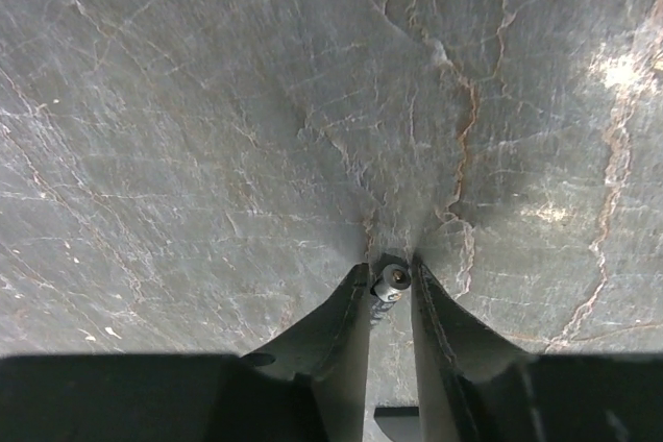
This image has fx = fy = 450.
1. What is the Euclidean distance from the gripper fingertips to the tiny silvery battery at (393,277)?
Around 0.004 meters to the tiny silvery battery at (393,277).
